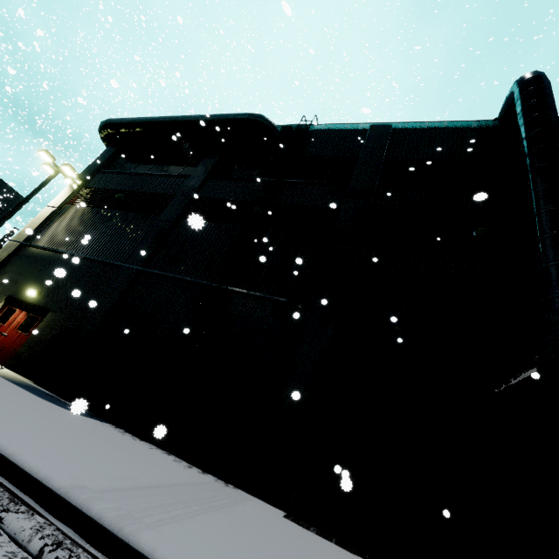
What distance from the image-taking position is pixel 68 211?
15.0m

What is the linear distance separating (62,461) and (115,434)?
338 centimetres

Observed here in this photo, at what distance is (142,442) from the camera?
707 cm

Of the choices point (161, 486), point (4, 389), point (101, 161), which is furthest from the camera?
point (101, 161)

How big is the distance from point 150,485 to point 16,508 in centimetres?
184

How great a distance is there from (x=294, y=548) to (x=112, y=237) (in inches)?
524

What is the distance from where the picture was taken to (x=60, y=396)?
28.8ft

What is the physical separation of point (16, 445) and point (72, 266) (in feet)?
35.8

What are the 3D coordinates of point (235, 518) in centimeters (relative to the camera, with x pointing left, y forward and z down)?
(68, 430, 368)

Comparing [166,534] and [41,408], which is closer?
[166,534]

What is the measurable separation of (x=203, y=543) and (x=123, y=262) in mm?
11085

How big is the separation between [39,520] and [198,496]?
252cm

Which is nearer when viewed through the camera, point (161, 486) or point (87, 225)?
point (161, 486)

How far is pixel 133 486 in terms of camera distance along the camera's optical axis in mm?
3869

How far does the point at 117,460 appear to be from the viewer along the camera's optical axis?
470cm

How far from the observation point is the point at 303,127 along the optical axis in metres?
14.5

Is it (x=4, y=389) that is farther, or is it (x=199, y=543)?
(x=4, y=389)

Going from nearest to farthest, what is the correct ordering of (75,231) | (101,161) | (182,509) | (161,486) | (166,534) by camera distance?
(166,534), (182,509), (161,486), (75,231), (101,161)

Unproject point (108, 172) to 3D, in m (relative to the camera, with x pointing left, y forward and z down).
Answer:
(10.09, 16.52, -6.32)

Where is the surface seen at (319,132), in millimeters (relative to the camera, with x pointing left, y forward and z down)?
(-2013, 14156, -7454)

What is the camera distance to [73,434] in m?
5.23

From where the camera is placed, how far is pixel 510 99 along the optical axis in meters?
11.1

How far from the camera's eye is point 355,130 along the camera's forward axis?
1356 centimetres
